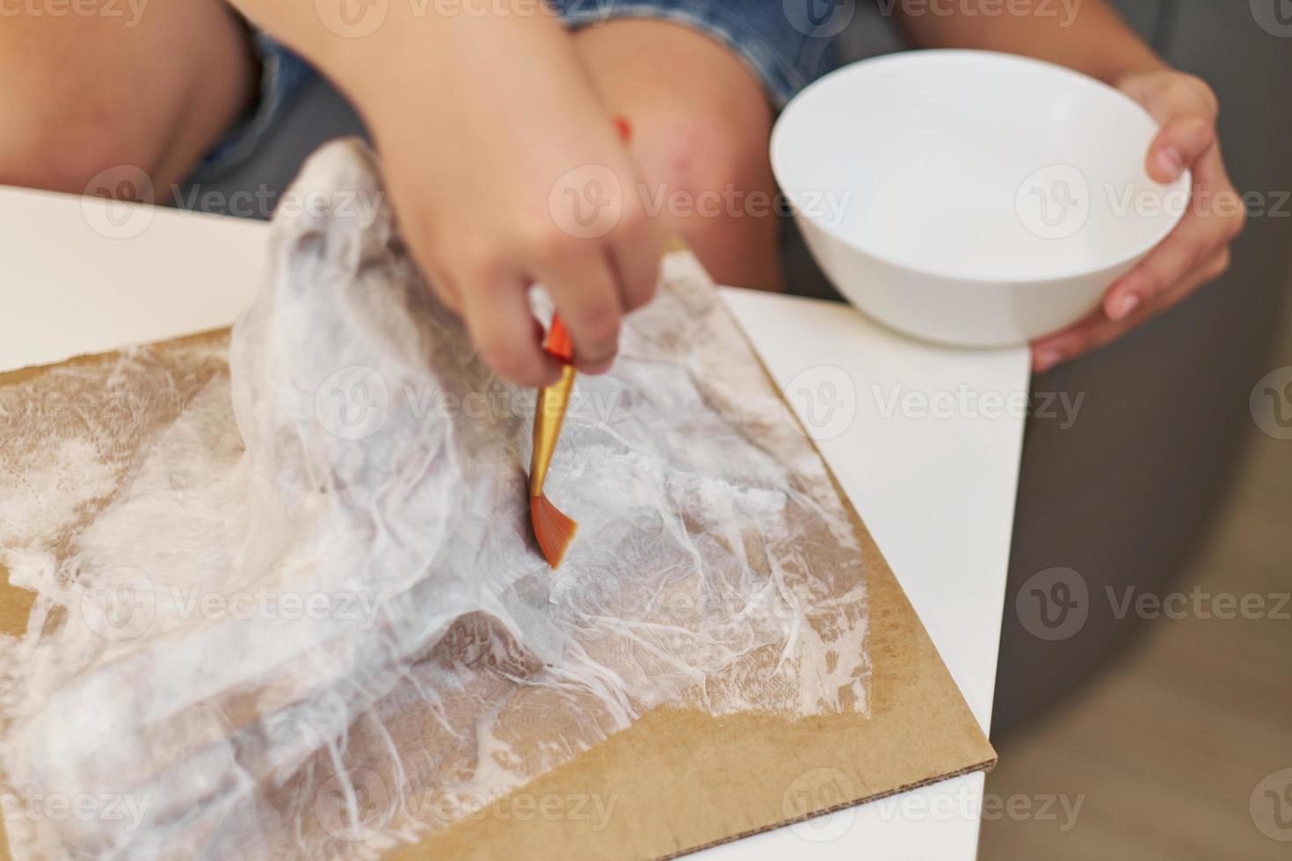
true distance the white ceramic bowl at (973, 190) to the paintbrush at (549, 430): 0.228 metres
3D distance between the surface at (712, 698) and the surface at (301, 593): 0.122 metres
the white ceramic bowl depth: 0.605 metres
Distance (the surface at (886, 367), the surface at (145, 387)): 0.255 metres
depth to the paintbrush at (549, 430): 0.463 metres
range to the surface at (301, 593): 0.441 metres
